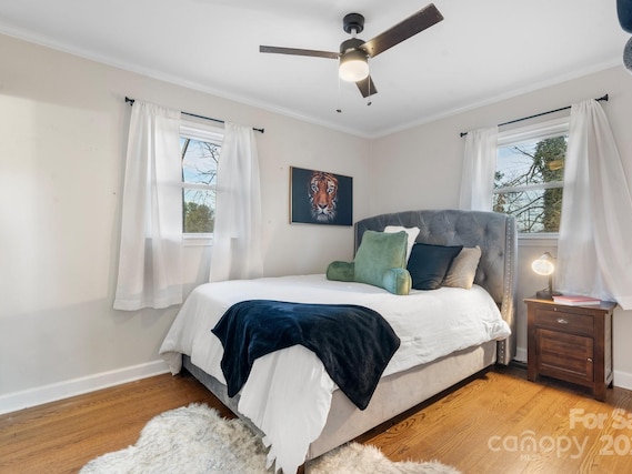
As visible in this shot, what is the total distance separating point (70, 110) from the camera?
7.98 feet

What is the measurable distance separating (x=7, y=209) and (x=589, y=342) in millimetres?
3998

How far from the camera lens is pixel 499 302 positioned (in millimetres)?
2723

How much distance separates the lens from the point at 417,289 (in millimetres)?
2573

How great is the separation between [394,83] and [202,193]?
1977 mm

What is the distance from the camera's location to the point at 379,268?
2.60m

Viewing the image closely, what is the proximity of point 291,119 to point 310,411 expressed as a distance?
2983 mm

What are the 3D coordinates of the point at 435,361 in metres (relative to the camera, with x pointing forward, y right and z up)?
(2.12, 0.78, -0.81)

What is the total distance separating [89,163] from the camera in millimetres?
2497

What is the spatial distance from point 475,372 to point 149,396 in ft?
7.92

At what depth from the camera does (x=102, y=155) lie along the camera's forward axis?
2.55 metres

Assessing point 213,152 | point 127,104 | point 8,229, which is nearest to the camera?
point 8,229

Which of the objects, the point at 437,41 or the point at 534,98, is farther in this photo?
the point at 534,98

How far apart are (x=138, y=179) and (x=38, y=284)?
971mm

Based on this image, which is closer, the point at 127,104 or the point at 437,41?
the point at 437,41

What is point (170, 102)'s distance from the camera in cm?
286

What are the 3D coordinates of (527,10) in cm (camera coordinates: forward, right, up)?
(191, 125, 134)

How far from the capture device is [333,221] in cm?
392

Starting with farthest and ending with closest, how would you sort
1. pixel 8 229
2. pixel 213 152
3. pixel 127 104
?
pixel 213 152, pixel 127 104, pixel 8 229

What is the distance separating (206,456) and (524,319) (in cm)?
271

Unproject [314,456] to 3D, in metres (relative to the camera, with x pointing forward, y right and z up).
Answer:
(1.51, 0.00, -1.01)

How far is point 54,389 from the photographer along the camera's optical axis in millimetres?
2351
